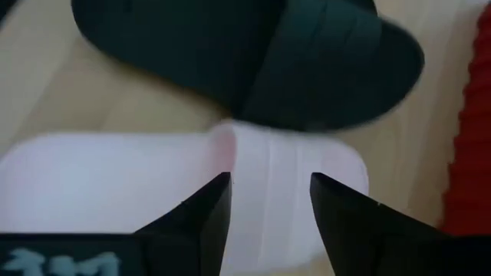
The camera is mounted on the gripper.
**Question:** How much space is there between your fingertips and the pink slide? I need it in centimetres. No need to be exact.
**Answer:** The fingertips are 12 cm from the pink slide.

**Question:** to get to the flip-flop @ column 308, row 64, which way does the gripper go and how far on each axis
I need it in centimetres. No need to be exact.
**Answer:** Travel 3 cm to the right, 5 cm up and 6 cm forward.

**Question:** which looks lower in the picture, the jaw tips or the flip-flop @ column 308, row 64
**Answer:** In the picture, the jaw tips appear lower than the flip-flop @ column 308, row 64.

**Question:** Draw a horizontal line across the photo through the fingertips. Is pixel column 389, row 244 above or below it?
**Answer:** In the photo, pixel column 389, row 244 is below the fingertips.

